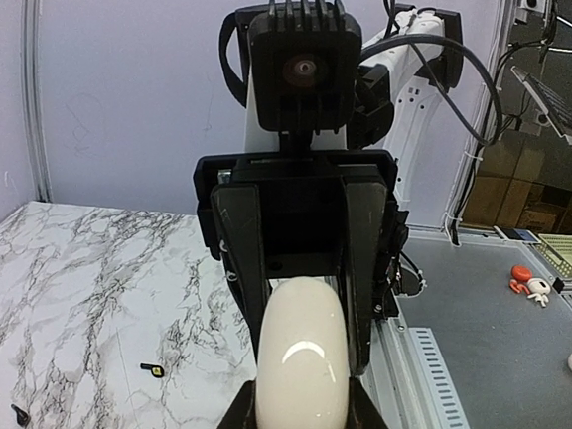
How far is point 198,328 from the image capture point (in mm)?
418

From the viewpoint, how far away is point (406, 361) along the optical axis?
1.303 ft

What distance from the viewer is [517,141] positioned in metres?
2.252

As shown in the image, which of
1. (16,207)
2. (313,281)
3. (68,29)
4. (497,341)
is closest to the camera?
(313,281)

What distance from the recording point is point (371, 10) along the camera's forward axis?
21.46 inches

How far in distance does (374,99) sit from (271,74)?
172 mm

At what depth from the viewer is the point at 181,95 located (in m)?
0.633

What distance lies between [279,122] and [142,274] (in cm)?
45.5

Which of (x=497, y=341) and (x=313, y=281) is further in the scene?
(x=497, y=341)

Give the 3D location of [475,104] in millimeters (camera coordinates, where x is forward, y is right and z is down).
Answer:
(611, 401, -236)

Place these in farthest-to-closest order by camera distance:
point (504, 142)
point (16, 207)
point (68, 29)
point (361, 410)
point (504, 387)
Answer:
1. point (504, 142)
2. point (16, 207)
3. point (68, 29)
4. point (504, 387)
5. point (361, 410)

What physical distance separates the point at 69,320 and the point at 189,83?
0.483m

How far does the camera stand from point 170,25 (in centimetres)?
56.6

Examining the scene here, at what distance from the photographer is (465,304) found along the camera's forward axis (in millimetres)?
510

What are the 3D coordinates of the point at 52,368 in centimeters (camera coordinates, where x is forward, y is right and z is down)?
(31.2, -28.8, 18.6)

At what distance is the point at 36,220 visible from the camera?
0.593 meters

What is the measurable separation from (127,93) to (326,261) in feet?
2.102

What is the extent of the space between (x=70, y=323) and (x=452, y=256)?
70.5 cm

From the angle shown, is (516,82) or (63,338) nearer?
(63,338)

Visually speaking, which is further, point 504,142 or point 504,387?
point 504,142

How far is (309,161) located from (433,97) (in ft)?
1.130

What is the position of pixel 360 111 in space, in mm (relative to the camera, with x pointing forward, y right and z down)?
(247, 57, -80)

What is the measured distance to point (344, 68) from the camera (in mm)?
105
